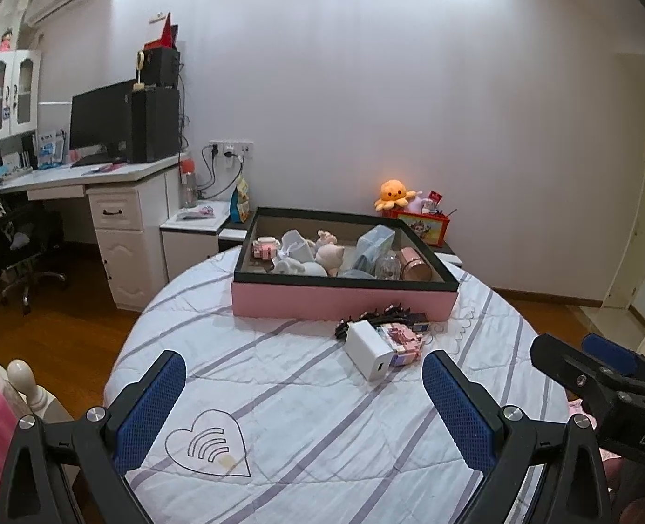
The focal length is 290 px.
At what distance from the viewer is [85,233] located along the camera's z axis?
158.6cm

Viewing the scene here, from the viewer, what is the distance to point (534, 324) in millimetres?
1592

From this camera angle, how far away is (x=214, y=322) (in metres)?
0.30

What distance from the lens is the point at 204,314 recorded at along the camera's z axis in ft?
1.03

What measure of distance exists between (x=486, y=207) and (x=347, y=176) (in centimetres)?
89.8

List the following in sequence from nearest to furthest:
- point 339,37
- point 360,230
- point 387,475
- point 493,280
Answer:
1. point 387,475
2. point 360,230
3. point 339,37
4. point 493,280

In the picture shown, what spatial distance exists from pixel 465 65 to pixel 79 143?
7.525ft

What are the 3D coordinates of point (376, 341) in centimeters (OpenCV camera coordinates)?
(5.3, 7.6, 26.6)

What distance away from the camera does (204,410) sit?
0.665 ft

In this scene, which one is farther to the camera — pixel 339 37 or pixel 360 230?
pixel 339 37

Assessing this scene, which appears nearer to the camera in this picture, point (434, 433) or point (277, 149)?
point (434, 433)

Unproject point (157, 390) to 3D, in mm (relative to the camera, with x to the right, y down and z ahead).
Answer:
(-53, 41, 75)

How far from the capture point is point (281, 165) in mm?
1465

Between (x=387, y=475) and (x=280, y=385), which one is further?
(x=280, y=385)

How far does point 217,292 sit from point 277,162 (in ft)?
4.09

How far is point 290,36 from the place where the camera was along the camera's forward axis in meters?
1.14

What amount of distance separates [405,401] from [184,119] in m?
1.64

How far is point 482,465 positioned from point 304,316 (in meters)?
0.28

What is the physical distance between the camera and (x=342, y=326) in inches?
12.46

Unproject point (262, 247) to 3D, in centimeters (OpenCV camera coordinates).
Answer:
(-9.1, -2.3, 42.9)

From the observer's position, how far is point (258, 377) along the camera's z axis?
248 mm

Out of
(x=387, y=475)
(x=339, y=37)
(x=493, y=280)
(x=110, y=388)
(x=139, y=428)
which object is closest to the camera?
(x=139, y=428)

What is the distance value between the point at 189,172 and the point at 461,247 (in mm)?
1654
